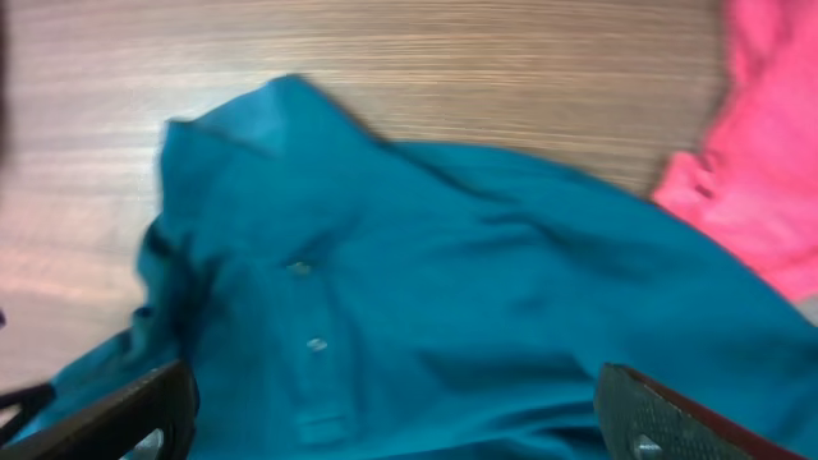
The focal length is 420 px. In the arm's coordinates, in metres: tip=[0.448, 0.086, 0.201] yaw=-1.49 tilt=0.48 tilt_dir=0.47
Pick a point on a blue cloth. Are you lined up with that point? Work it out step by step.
Blue cloth: pixel (404, 286)
Going straight down, the gripper lands at: (462, 283)
Error right in the picture ≈ -0.044 m
Error up in the picture ≈ -0.005 m
Picture right, in the arm's axes = (cos(yaw), sin(yaw)) = (cos(-1.49), sin(-1.49)) = (0.081, -0.997)
Picture up, in the arm's axes = (-sin(yaw), cos(yaw)) = (0.997, 0.081)
Move = error right × picture right + error up × picture up = -0.044 × (0.081, -0.997) + (-0.005) × (0.997, 0.081) = (-0.009, 0.043) m
Goal = tip + move = (0.448, 0.086) + (-0.009, 0.043) = (0.439, 0.129) m
Length of the move = √((-0.009)² + 0.043²) = 0.044 m
Lined up (within 0.02 m)? 0.044 ≥ 0.02, so no
